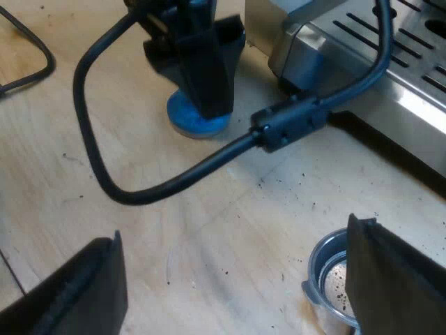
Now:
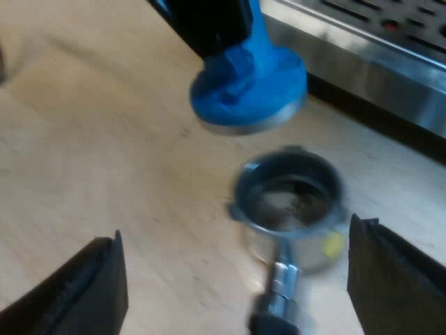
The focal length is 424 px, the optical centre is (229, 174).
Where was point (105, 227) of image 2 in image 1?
[177, 273]
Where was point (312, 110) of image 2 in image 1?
[390, 177]
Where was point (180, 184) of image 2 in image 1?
[252, 238]
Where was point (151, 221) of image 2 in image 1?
[222, 274]
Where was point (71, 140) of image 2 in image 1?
[147, 173]
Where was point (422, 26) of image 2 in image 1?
out of view
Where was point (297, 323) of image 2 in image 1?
out of view
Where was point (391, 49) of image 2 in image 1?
out of view
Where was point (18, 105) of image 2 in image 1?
[96, 126]
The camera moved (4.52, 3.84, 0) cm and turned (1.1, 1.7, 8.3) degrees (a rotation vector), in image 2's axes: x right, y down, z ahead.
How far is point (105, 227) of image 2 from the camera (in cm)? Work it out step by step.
In image 1: (177, 273)
Lens distortion: small
Without the rotation = (177, 273) rotated by (-1.1, -1.7, -8.3) degrees = (180, 289)
Shift in x = 180 − 105 = 75 px
Pixels from centre = 180 − 229 = -49 px
Depth = (focal length × move right − pixels from centre × move ahead) / shift = (424 × 4.52 − (-49) × 0) / 75 = (1916.48 − 0) / 75 = 1916.48 / 75 = 25.6 cm
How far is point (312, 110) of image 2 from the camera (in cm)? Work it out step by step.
In image 1: (390, 177)
Lens distortion: small
Without the rotation = (390, 177) rotated by (-1.1, -1.7, -8.3) degrees = (375, 163)
Shift in x = 375 − 312 = 63 px
Pixels from centre = 375 − 229 = 146 px
Depth = (focal length × move right − pixels from centre × move ahead) / shift = (424 × 4.52 − 146 × 0) / 63 = (1916.48 − 0) / 63 = 1916.48 / 63 = 30.4 cm
